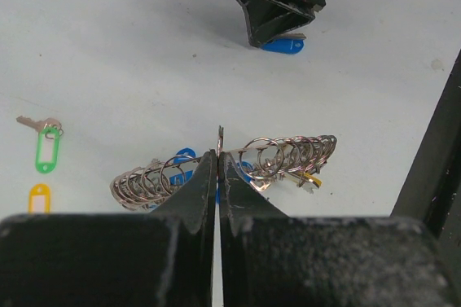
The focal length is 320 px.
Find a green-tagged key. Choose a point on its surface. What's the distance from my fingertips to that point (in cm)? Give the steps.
Where the fingertips would meet: at (217, 159), depth ≈ 14.9 cm
Green-tagged key: at (49, 137), depth ≈ 33.8 cm
Forward = object depth - fingertip depth = 33.8 - 14.9 = 18.9 cm
Right of the fingertips ≈ -18.2 cm
Down from the fingertips ≈ -0.1 cm
Distance = √(forward² + right² + down²) = √(18.9² + (-18.2)² + (-0.1)²) = 26.2 cm
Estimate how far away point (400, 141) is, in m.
0.314
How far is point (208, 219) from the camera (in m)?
0.075
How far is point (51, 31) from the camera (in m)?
0.378
